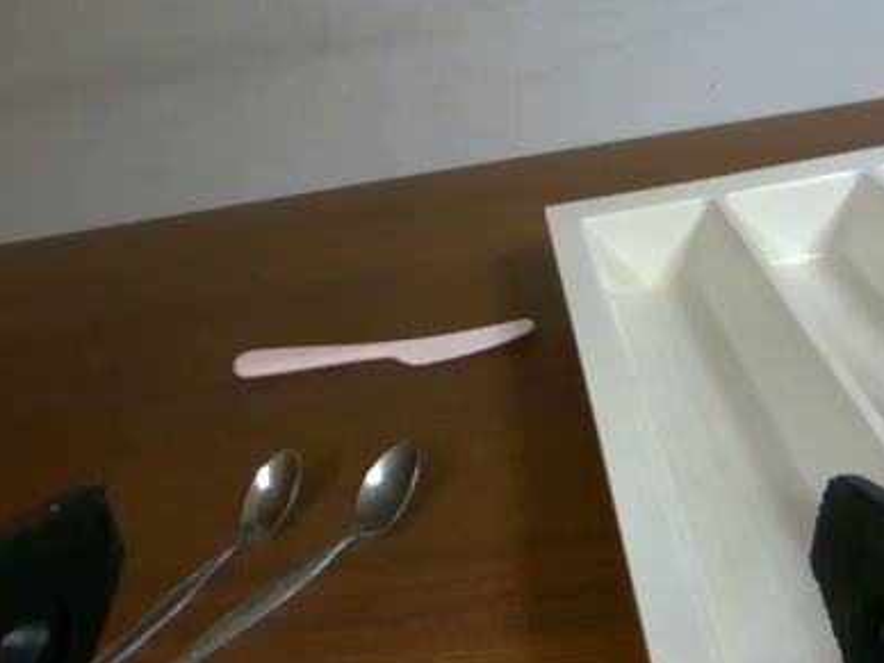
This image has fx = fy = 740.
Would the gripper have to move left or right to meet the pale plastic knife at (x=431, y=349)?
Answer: Left
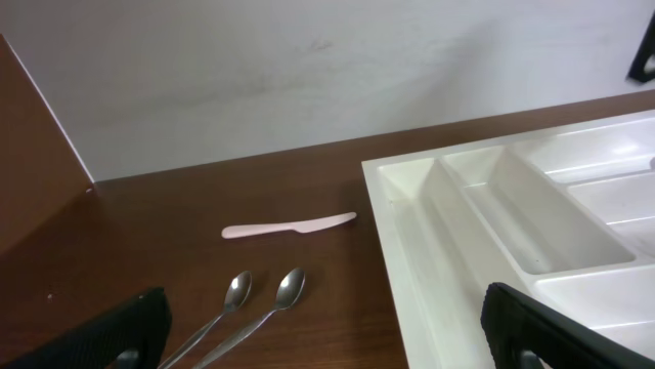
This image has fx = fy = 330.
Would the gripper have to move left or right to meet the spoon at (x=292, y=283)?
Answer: Left
